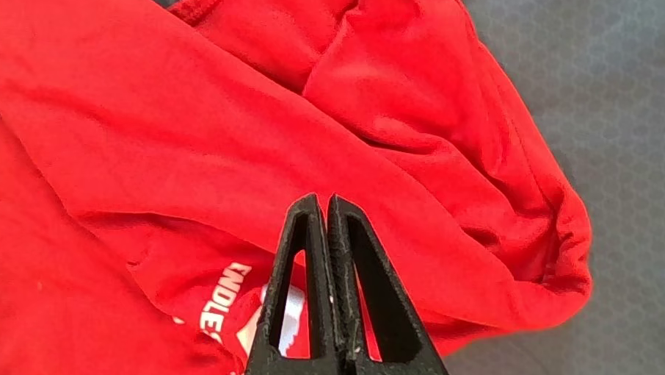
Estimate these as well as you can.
<question>Which sits closer to the camera, pixel x=193, y=190 or pixel x=42, y=351, in this frame?</question>
<answer>Pixel x=193, y=190.</answer>
<question>what's the real distance pixel x=521, y=373 to pixel x=491, y=169</question>
<answer>118 millimetres.</answer>
<question>Depth check: is pixel x=644, y=75 in front of pixel x=334, y=279 from the camera's point of view?</question>
<answer>No.</answer>
